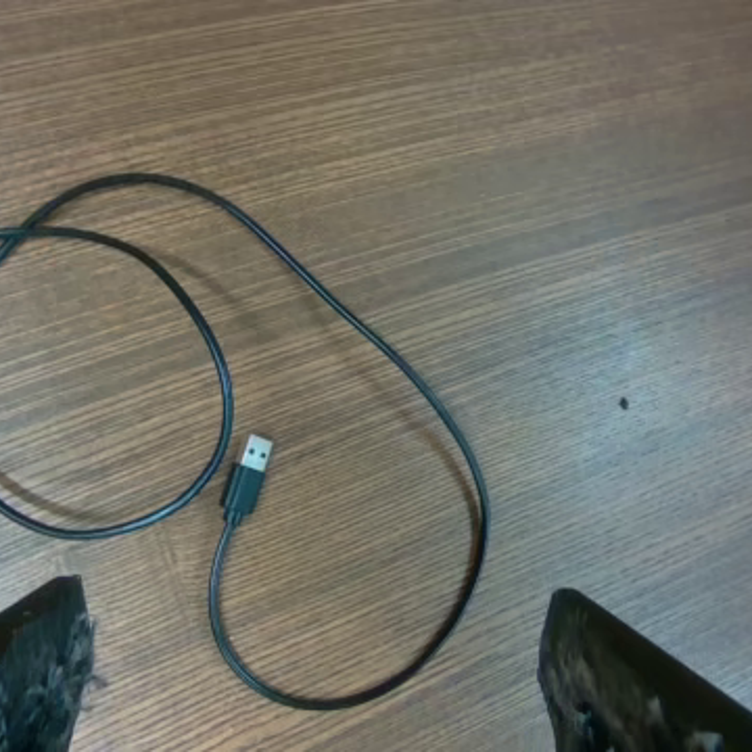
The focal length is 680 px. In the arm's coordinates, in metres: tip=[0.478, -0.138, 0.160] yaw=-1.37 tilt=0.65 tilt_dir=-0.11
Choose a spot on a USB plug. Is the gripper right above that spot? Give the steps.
USB plug: pixel (247, 471)
Where the gripper would land: (221, 534)
Error right in the image ~ 0.008 m
Error up in the image ~ 0.024 m
Image right, in the arm's axes = (cos(yaw), sin(yaw)) = (cos(-1.37), sin(-1.37)) = (0.199, -0.980)
Image up, in the arm's axes = (-sin(yaw), cos(yaw)) = (0.980, 0.199)
Move = error right * image right + error up * image up = 0.008 * (0.199, -0.980) + 0.024 * (0.980, 0.199) = (0.025, -0.003) m
Target = tip + move = (0.478, -0.138) + (0.025, -0.003) = (0.503, -0.141) m
Distance to move = sqrt(0.025**2 + (-0.003)**2) = 0.025 m
Lined up (within 0.02 m)? 0.025 >= 0.02, so no
